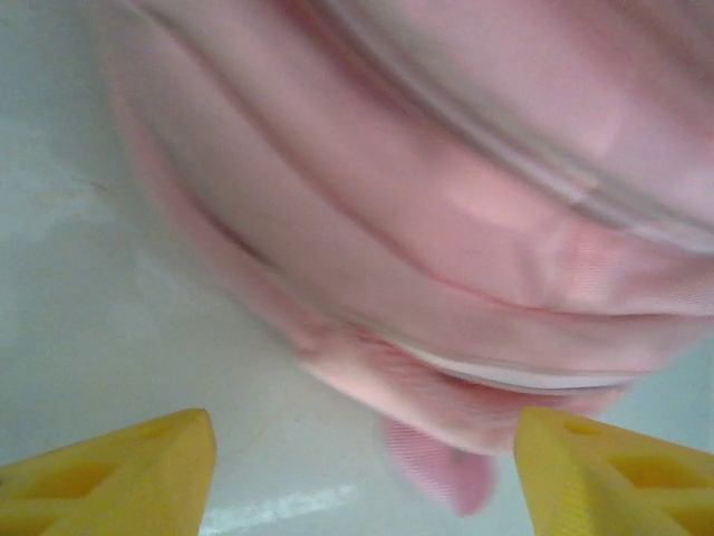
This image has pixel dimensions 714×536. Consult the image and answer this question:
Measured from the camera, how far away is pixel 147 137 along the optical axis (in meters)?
0.127

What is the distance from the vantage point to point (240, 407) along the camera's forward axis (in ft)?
0.473

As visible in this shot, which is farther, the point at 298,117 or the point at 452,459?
the point at 452,459

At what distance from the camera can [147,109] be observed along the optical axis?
12.6cm

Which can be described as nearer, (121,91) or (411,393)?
(121,91)

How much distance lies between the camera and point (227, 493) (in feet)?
0.467

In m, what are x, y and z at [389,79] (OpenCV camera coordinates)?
(0.011, -0.064, 0.150)

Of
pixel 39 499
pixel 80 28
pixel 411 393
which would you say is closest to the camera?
pixel 39 499

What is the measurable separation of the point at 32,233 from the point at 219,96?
6.3 cm

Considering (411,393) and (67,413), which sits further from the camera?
(411,393)

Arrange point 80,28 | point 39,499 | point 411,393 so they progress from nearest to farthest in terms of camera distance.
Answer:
point 39,499
point 80,28
point 411,393

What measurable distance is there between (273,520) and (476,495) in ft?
0.335

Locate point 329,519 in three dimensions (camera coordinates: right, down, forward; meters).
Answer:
(-0.010, 0.094, 0.163)

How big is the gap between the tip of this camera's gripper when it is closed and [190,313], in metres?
0.071

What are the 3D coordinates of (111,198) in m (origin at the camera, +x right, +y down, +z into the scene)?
(-0.070, -0.020, 0.123)

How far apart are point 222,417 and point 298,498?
0.044m

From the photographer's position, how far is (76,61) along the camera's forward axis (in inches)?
4.65

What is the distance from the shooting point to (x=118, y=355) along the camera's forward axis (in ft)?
0.411

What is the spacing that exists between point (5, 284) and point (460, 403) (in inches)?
6.18

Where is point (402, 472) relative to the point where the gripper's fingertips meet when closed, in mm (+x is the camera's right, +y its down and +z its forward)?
(17, 50, 87)

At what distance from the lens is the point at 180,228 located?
0.133 meters

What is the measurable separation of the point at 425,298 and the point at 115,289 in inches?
4.13

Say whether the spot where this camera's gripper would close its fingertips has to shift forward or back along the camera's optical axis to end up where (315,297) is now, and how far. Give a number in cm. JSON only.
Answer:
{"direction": "forward", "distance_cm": 6.1}

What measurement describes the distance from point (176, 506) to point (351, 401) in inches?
3.72

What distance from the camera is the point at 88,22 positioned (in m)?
0.120

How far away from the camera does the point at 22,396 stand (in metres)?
0.114

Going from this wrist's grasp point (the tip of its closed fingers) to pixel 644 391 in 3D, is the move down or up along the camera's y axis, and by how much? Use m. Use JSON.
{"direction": "down", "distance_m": 0.046}
